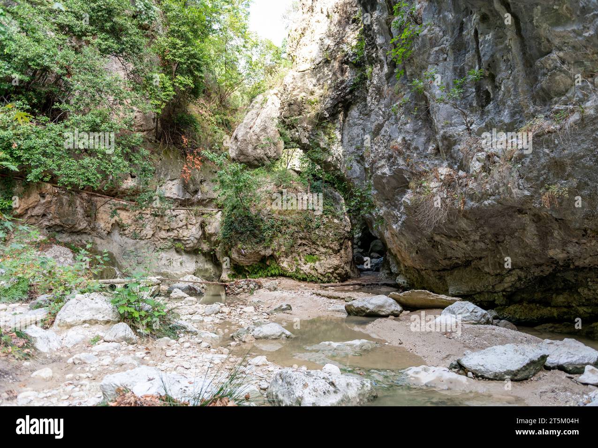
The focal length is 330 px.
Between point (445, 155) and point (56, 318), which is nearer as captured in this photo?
point (56, 318)

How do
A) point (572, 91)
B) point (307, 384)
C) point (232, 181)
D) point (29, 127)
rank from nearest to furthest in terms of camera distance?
1. point (307, 384)
2. point (572, 91)
3. point (29, 127)
4. point (232, 181)

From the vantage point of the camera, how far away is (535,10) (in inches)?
201

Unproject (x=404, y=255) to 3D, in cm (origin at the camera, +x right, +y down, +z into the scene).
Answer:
(337, 99, 1042)

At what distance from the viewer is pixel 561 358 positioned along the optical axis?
14.3ft

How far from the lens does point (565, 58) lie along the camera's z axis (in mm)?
5004

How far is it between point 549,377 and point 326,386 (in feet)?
9.54

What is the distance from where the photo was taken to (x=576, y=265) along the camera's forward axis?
665cm

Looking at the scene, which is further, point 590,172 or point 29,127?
point 29,127

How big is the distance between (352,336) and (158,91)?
1202 centimetres

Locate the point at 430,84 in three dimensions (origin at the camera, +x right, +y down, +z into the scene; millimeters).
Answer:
(3193, -3404, 7937)

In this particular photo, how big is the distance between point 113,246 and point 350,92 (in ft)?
38.3

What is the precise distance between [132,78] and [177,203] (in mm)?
5291

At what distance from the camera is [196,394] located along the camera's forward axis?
10.6 feet

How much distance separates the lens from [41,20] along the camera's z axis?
33.8 feet

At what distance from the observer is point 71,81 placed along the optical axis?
10759 millimetres

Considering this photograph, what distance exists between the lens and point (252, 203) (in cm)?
1356

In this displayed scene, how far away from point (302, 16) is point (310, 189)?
9526mm

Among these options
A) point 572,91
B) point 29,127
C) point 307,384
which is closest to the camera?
point 307,384

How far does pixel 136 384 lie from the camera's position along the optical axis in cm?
313

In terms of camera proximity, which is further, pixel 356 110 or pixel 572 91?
pixel 356 110

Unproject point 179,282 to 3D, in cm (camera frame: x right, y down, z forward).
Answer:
(-425, 209, 1155)

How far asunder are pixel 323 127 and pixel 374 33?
4131 mm
